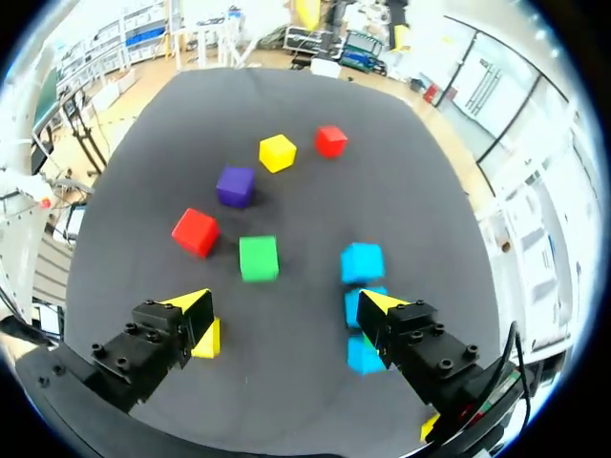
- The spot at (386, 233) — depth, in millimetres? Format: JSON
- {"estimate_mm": 226}
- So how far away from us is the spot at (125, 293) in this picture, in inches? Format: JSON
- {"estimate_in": 6}
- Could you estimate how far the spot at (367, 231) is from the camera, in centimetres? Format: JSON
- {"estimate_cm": 22}
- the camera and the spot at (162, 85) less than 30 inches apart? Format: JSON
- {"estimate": false}
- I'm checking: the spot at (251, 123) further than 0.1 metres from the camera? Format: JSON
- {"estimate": true}
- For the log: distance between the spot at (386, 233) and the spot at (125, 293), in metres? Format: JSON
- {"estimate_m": 0.30}
